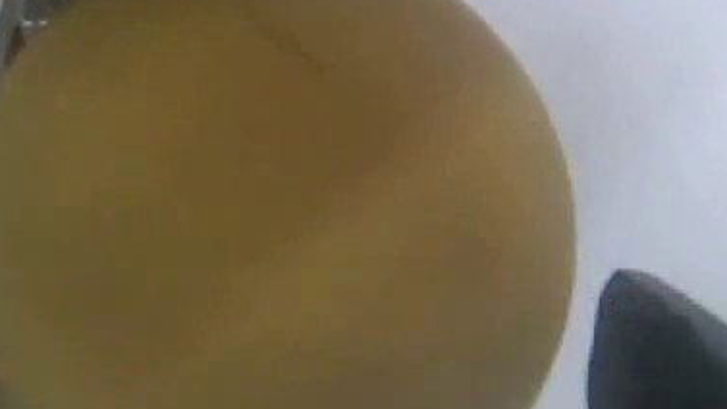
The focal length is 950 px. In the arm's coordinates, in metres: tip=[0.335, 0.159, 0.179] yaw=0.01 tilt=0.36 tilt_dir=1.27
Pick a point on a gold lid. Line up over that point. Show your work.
Gold lid: at (259, 153)
Going straight down, the gripper lands at: (223, 306)
Error right in the image ≈ 0.004 m
Error up in the image ≈ 0.020 m
Image right, in the arm's axes = (cos(yaw), sin(yaw)) = (cos(0.01), sin(0.01)) = (1.000, 0.010)
Image up, in the arm's axes = (-sin(yaw), cos(yaw)) = (-0.010, 1.000)
Move = error right · image right + error up · image up = 0.004 · (1.000, 0.010) + 0.020 · (-0.010, 1.000) = (0.004, 0.020) m
Target = tip + move = (0.335, 0.159) + (0.004, 0.020) = (0.339, 0.179) m
Distance to move = √(0.004² + 0.020²) = 0.02040 m
Lined up already (within 0.02 m)? 0.02040 ≥ 0.02, so no
